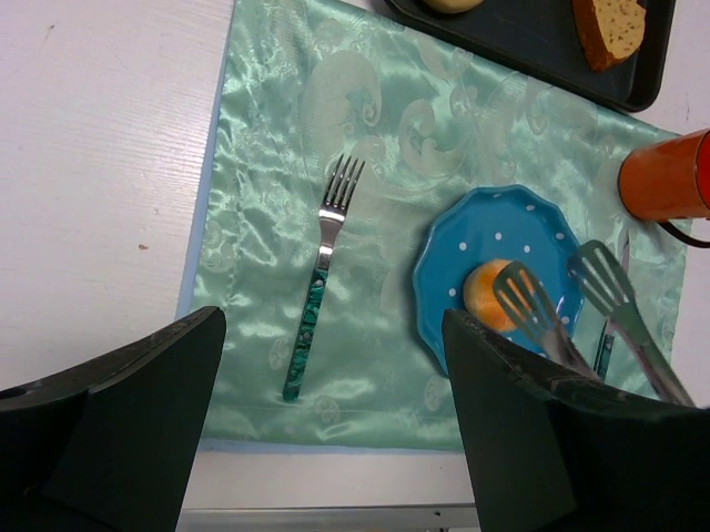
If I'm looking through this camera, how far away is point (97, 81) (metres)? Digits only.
0.32
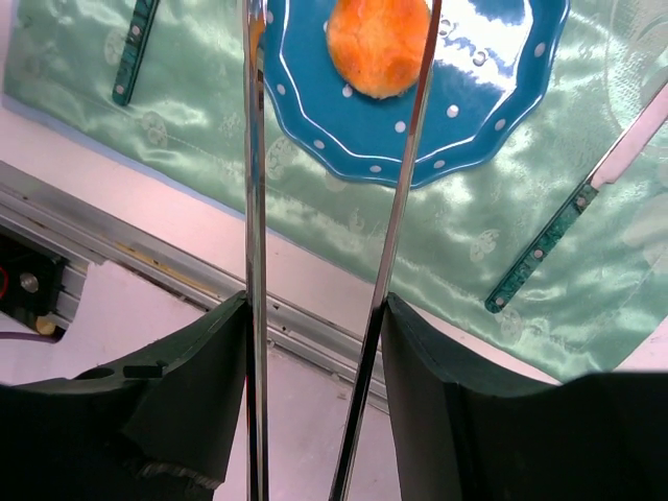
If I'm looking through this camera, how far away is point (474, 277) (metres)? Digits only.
0.32
